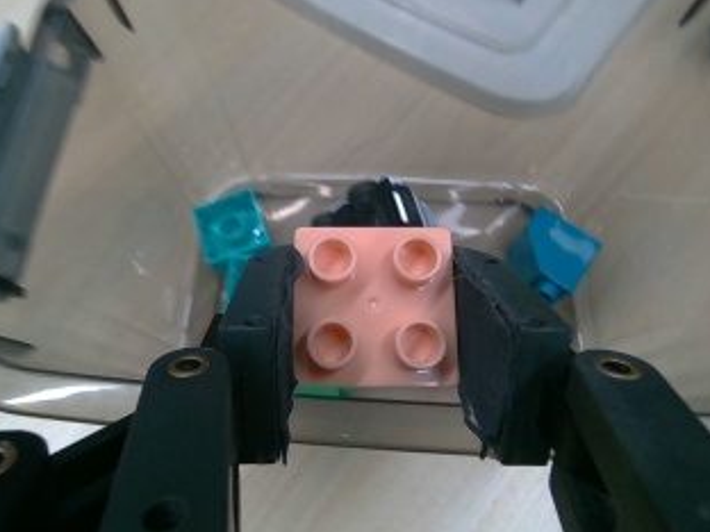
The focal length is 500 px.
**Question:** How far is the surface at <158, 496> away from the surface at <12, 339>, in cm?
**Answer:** Best guess: 10.7 cm.

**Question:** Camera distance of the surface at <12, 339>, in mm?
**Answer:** I'd estimate 128 mm.

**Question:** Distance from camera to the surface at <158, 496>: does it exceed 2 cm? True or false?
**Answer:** True

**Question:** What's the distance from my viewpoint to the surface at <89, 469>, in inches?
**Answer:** Around 2.5 in.

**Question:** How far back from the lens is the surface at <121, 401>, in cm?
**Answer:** Estimated at 10.7 cm.

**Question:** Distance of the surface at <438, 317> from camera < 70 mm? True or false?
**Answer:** False

